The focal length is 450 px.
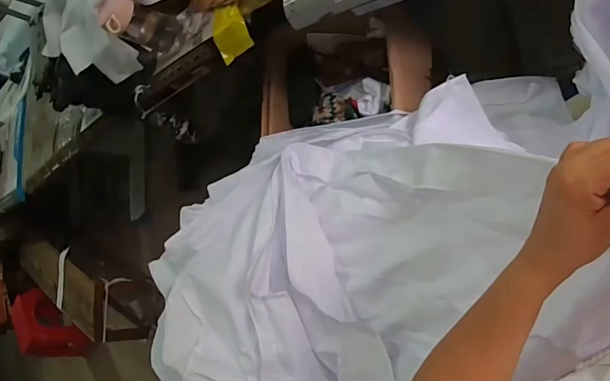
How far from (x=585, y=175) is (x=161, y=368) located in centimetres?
66.9

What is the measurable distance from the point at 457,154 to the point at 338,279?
251 mm

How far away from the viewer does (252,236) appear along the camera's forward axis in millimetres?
684

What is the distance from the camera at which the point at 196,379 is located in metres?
0.609

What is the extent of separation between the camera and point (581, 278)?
36.5 cm

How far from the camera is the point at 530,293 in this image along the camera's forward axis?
0.959 ft

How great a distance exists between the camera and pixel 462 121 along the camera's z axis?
2.102 feet

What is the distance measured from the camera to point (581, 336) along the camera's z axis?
0.311m

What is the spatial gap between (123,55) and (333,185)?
531 millimetres

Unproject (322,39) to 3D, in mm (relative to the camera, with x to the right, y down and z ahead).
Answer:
(23, -340, 994)

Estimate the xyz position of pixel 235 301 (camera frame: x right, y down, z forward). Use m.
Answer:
(-0.109, 0.158, 0.649)

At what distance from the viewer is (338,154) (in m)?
0.734

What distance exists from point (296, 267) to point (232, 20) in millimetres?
466

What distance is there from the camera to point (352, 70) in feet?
2.997

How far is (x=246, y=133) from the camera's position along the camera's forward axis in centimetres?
167.3

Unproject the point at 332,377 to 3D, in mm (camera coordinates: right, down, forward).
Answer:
(25, 260, 600)
